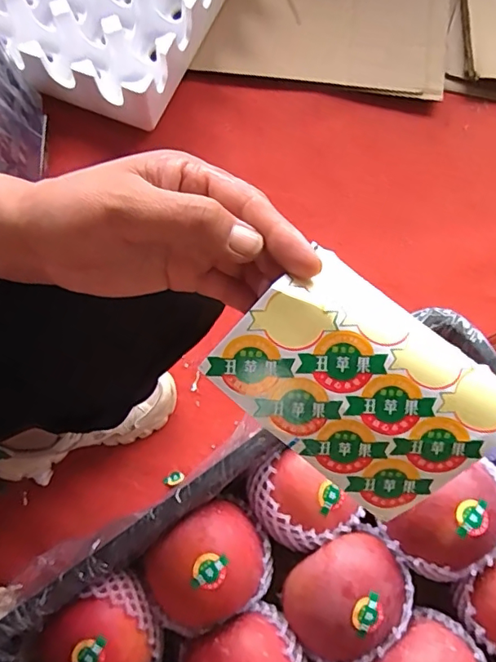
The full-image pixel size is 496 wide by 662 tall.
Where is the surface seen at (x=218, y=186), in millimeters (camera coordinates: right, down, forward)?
(-14, -66, 228)

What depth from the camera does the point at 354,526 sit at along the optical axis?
1.459 ft

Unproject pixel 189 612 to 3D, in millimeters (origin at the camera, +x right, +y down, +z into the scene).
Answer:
(-47, 222, 412)

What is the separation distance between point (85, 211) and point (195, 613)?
0.34 metres

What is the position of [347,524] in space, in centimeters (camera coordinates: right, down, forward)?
(8.3, 16.1, 44.0)

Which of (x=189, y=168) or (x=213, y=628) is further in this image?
(x=213, y=628)

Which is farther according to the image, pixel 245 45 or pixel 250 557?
pixel 245 45

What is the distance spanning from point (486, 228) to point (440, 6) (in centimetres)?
48.0

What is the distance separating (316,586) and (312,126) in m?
0.76

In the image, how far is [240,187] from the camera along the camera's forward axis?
0.745ft

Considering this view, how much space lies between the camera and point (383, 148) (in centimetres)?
88.9

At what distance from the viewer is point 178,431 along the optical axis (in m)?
0.73

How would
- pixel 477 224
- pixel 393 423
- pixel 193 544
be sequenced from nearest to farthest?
pixel 393 423
pixel 193 544
pixel 477 224

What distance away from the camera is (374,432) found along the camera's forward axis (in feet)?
0.72

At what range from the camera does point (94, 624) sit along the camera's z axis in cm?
39.7

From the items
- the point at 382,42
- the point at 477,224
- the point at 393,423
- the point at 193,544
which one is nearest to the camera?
the point at 393,423

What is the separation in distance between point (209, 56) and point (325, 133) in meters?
0.27

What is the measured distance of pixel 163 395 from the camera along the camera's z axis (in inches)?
27.33

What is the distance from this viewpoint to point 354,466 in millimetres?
227

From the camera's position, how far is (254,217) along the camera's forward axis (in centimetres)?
22.1

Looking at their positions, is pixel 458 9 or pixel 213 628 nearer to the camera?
pixel 213 628

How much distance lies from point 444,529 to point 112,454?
461 mm

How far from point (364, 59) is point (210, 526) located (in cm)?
86.8
